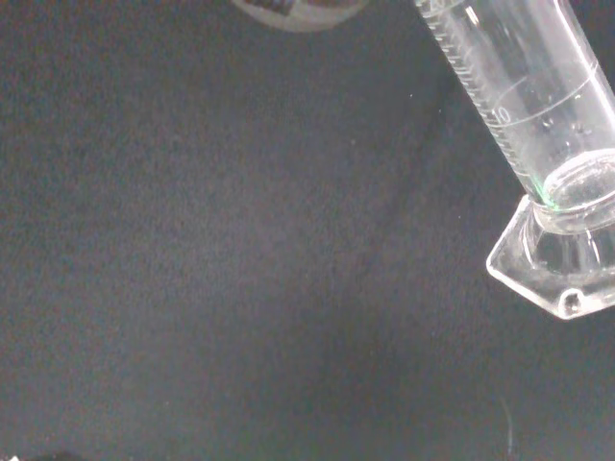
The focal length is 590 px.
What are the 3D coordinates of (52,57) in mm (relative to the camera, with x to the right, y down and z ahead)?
(-114, -77, 261)

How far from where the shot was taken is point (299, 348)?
0.345 metres

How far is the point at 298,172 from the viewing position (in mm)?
302

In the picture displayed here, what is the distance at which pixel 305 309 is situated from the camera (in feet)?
1.099

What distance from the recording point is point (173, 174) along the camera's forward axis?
29.1 cm

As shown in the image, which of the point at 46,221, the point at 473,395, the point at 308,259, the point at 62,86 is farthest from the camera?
the point at 473,395

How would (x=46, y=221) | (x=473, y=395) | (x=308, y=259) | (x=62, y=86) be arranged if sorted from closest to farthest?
(x=62, y=86) < (x=46, y=221) < (x=308, y=259) < (x=473, y=395)

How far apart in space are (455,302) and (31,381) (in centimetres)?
24.3

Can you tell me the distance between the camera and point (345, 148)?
0.302 m

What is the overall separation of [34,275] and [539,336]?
29.7cm

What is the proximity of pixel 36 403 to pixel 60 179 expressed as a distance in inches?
5.22

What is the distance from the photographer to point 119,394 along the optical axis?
1.098 ft

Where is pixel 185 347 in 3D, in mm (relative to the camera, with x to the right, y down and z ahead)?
(-70, 65, 331)

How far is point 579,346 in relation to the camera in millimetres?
383

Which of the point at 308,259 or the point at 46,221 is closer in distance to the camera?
the point at 46,221

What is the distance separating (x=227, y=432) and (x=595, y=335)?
24.1 centimetres

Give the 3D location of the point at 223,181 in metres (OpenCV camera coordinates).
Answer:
(-0.044, -0.026, 0.297)

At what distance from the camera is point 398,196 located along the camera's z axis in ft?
1.042

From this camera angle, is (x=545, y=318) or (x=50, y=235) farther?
(x=545, y=318)

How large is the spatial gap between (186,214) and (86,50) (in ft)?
0.292

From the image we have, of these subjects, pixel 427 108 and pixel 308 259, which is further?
pixel 308 259

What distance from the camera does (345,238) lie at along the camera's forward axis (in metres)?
0.322

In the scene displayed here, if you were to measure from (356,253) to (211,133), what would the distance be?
0.103 metres
